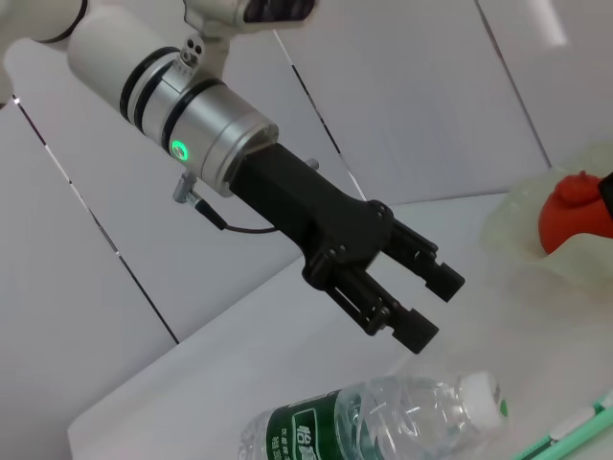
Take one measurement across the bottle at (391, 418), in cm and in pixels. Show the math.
True size ≈ 17.8 cm
Edge pixels: (247, 426), (507, 413)
Size in the image = √((507 − 247)² + (426 − 413)²) = 260 px
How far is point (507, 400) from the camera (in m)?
0.383
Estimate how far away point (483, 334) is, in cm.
47.0
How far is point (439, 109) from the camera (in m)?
0.764
